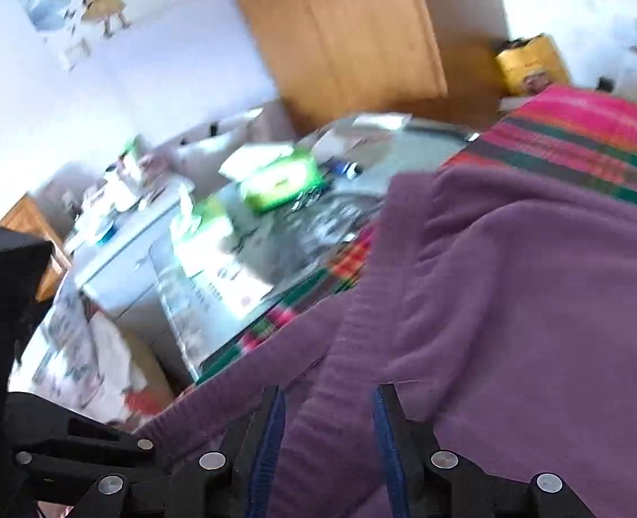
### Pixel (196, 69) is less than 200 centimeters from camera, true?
yes

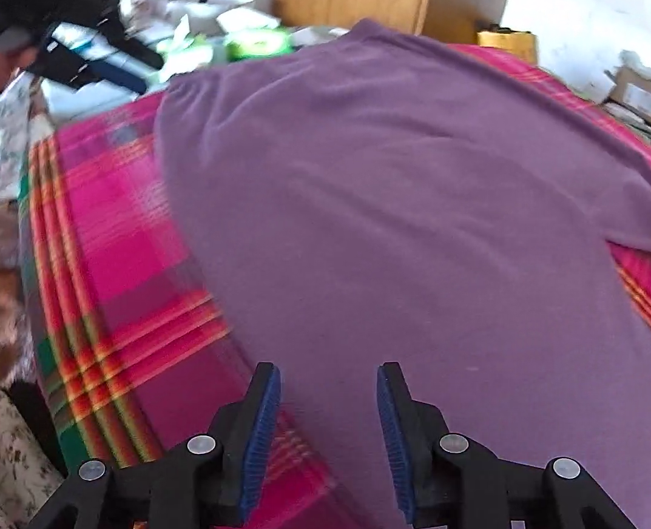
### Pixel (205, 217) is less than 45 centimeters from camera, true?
yes

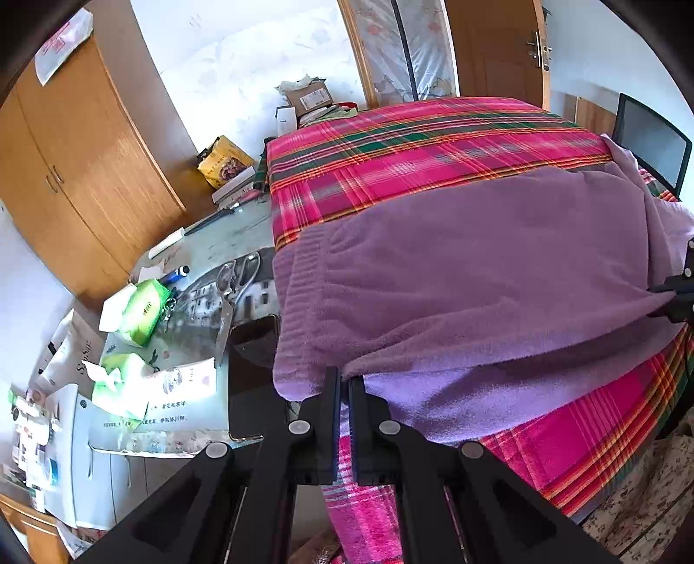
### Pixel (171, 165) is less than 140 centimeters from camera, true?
yes

